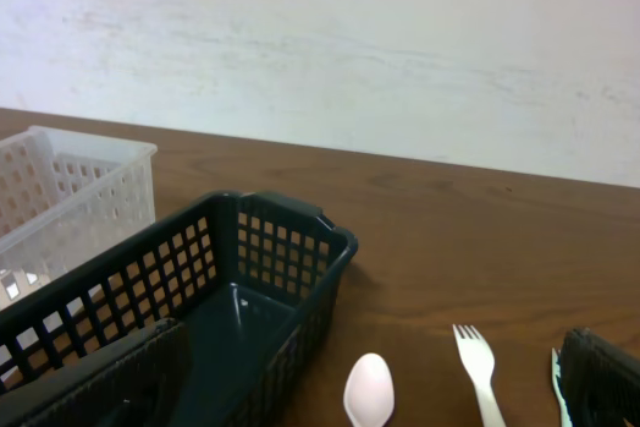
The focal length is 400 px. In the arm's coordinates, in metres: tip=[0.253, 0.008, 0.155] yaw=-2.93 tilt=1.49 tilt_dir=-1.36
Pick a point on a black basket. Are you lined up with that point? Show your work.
Black basket: at (290, 241)
Spot straight below the gripper: below the image
Offset right in the image: about -0.058 m
Offset up in the image: about 0.185 m
Image right, in the arm's axes = (cos(yaw), sin(yaw)) = (cos(-2.93), sin(-2.93)) = (-0.978, -0.210)
Image up, in the arm's axes = (-sin(yaw), cos(yaw)) = (0.210, -0.978)
Move = offset right * image right + offset up * image up = -0.058 * (-0.978, -0.210) + 0.185 * (0.210, -0.978) = (0.096, -0.169) m
Goal = tip + move = (0.253, 0.008) + (0.096, -0.169) = (0.349, -0.161) m
Length of the move = sqrt(0.096^2 + (-0.169)^2) = 0.194 m
Lined up (within 0.02 m)? 0.194 >= 0.02, so no
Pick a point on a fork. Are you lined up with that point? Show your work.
Fork: at (478, 357)
Spot straight below the gripper: below the image
Offset right in the image: about 0.090 m
Offset up in the image: about 0.142 m
Image right, in the arm's axes = (cos(yaw), sin(yaw)) = (cos(-2.93), sin(-2.93)) = (-0.978, -0.210)
Image up, in the arm's axes = (-sin(yaw), cos(yaw)) = (0.210, -0.978)
Move = offset right * image right + offset up * image up = 0.090 * (-0.978, -0.210) + 0.142 * (0.210, -0.978) = (-0.058, -0.158) m
Goal = tip + move = (0.253, 0.008) + (-0.058, -0.158) = (0.195, -0.150) m
Length of the move = sqrt((-0.058)^2 + (-0.158)^2) = 0.168 m
Lined up (within 0.02 m)? 0.168 >= 0.02, so no
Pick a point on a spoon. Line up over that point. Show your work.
Spoon: at (369, 392)
Spot straight below the gripper: below the image
Offset right in the image: about 0.007 m
Offset up in the image: about 0.104 m
Image right, in the arm's axes = (cos(yaw), sin(yaw)) = (cos(-2.93), sin(-2.93)) = (-0.978, -0.210)
Image up, in the arm's axes = (-sin(yaw), cos(yaw)) = (0.210, -0.978)
Move = offset right * image right + offset up * image up = 0.007 * (-0.978, -0.210) + 0.104 * (0.210, -0.978) = (0.015, -0.103) m
Goal = tip + move = (0.253, 0.008) + (0.015, -0.103) = (0.268, -0.095) m
Length of the move = sqrt(0.015^2 + (-0.103)^2) = 0.104 m
Lined up to begin with (within 0.02 m)? 0.104 >= 0.02, so no
